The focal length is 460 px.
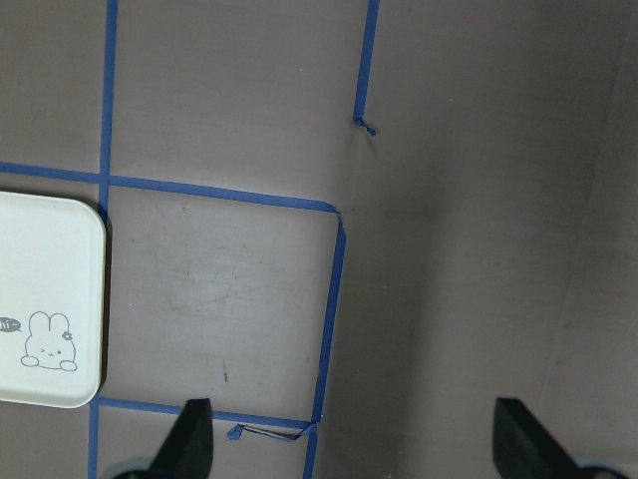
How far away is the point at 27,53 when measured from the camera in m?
0.43

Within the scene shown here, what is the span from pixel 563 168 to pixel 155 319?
43.9cm

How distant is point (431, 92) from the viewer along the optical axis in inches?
17.25

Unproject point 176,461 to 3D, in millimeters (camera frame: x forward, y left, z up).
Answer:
(111, 35, -53)

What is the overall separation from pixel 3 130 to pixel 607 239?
0.61 metres

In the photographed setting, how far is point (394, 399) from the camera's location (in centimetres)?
49.8

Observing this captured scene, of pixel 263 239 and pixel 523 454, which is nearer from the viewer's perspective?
pixel 523 454

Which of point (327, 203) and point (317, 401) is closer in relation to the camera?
point (327, 203)

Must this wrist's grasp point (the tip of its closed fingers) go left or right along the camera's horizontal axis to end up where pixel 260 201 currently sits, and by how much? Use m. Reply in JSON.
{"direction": "left", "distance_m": 0.073}

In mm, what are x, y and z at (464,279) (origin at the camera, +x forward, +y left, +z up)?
(473, -146, -39)

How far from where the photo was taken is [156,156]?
1.480 ft

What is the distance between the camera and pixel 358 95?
0.44 m

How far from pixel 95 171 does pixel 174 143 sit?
85mm

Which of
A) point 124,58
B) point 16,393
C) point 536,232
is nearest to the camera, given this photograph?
point 124,58

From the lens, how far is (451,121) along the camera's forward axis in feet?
1.45

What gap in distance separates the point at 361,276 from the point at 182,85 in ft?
0.83

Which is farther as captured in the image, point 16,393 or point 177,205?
point 16,393

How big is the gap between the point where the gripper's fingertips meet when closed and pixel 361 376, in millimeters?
345

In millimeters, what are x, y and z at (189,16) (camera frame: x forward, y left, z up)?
(427, 122, 208)

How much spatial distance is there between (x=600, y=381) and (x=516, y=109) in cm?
30.3

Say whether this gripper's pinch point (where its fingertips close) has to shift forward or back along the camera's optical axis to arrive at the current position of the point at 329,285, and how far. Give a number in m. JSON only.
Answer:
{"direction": "forward", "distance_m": 0.315}

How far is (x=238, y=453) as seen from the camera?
51.1 centimetres

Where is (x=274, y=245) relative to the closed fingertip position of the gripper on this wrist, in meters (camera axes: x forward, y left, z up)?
(0.307, 0.060, 0.053)

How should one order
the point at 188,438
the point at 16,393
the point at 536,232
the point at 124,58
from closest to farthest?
the point at 188,438 < the point at 124,58 < the point at 536,232 < the point at 16,393

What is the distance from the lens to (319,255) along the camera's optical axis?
1.538ft

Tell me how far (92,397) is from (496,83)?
1.707ft

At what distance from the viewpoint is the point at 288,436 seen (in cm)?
50.7
